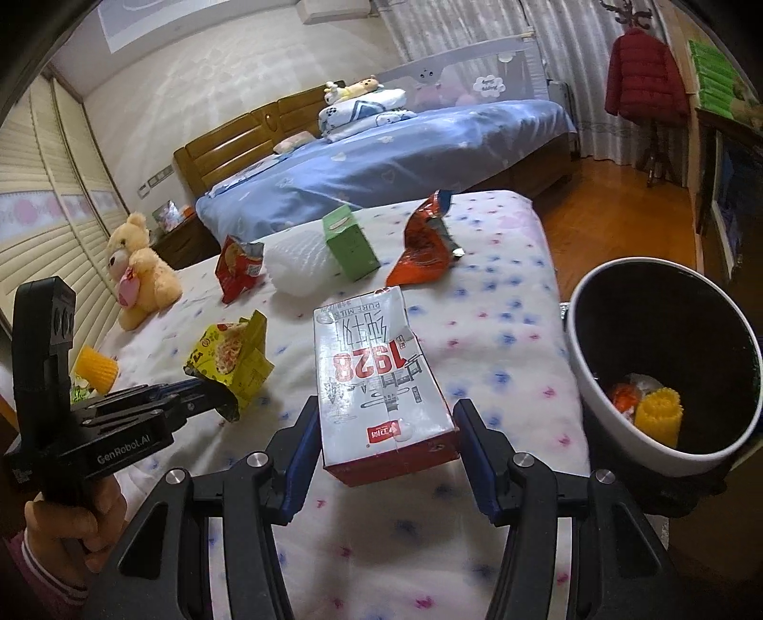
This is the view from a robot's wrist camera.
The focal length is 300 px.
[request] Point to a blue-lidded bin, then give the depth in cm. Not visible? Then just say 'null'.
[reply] null
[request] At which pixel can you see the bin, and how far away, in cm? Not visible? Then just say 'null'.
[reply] (601, 410), 13.3 centimeters
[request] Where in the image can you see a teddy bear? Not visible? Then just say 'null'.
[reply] (136, 270)
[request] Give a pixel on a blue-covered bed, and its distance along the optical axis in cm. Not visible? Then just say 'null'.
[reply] (382, 158), 65.3 centimeters
